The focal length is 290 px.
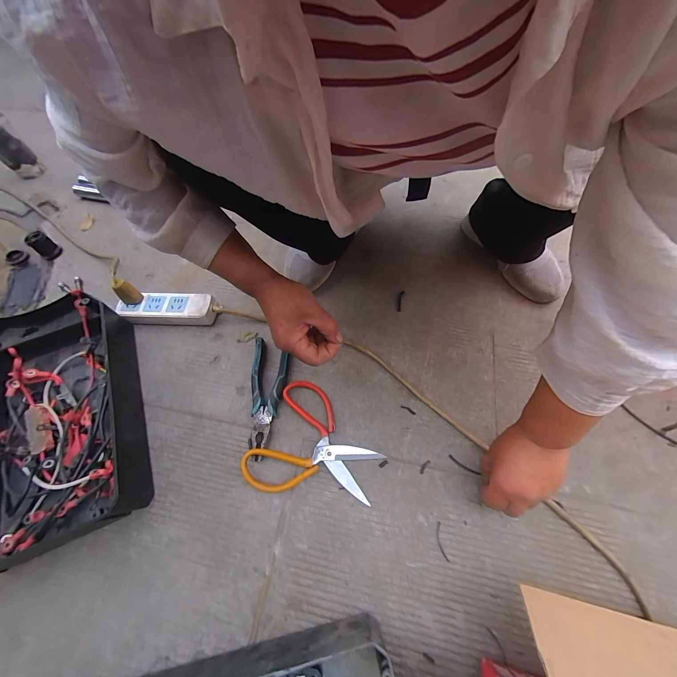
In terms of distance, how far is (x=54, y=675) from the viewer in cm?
33.9

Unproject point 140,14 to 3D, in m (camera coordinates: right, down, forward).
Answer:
(-0.103, -0.169, 0.149)

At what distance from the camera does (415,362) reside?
0.492m

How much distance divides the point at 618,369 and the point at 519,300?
351 millimetres

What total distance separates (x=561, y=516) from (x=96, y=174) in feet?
2.205

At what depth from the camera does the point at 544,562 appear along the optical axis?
1.212 ft

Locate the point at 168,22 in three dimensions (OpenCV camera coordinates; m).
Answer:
(-0.090, -0.168, 0.152)

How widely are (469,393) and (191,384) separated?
46.3cm

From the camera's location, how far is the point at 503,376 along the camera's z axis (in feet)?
1.579

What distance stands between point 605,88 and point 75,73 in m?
0.290

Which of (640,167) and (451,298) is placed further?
(451,298)

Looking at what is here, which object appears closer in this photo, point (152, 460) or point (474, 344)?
point (152, 460)

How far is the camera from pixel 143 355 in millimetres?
506

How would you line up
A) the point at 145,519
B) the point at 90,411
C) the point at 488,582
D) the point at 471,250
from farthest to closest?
the point at 471,250 → the point at 90,411 → the point at 145,519 → the point at 488,582

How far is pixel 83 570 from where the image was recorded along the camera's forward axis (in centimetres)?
37.5

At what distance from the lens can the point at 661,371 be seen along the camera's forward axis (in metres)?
0.220

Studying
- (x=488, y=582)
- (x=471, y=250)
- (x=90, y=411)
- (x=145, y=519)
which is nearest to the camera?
(x=488, y=582)

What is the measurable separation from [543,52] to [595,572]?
539mm

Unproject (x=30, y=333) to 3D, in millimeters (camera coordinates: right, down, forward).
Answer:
(-521, -8, 483)

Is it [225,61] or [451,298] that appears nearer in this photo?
[225,61]

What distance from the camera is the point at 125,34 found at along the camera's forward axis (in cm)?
15.0

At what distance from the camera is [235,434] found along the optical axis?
44.4 centimetres

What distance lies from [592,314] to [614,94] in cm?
14.2
